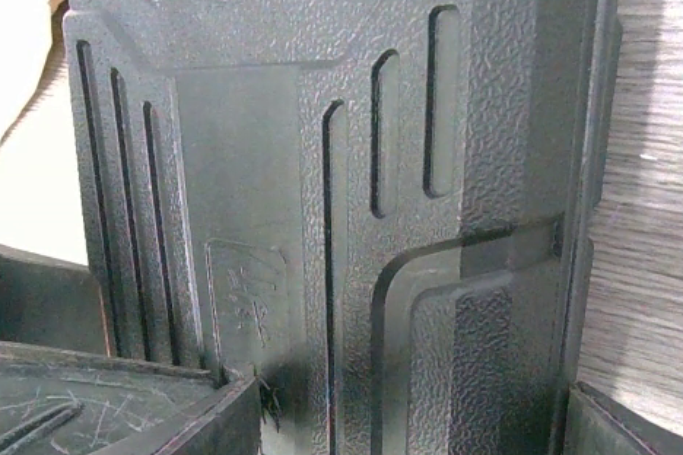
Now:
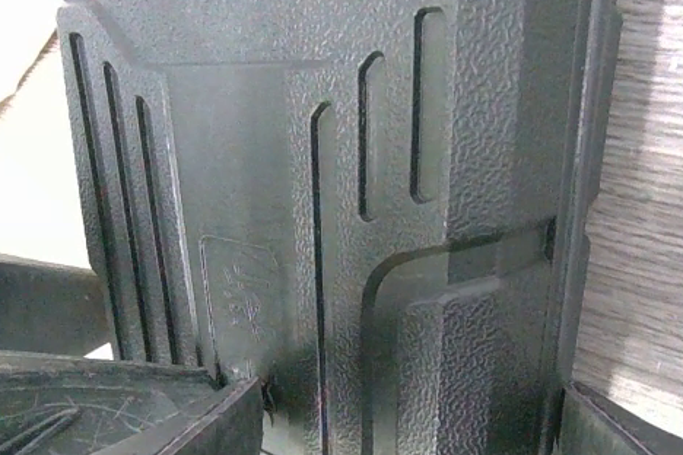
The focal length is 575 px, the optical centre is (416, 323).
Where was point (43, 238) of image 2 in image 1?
hidden
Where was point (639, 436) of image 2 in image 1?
on the gripper
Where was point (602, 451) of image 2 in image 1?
on the gripper
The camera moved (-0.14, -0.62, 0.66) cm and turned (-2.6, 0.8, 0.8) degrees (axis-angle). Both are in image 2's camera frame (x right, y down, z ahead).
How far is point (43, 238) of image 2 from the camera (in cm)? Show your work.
Same point in image 1: hidden, so can't triangulate
Estimated depth ≈ 32.9 cm
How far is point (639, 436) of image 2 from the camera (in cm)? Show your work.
Same point in image 1: it moves with the camera, so can't triangulate
Estimated depth ≈ 10.2 cm
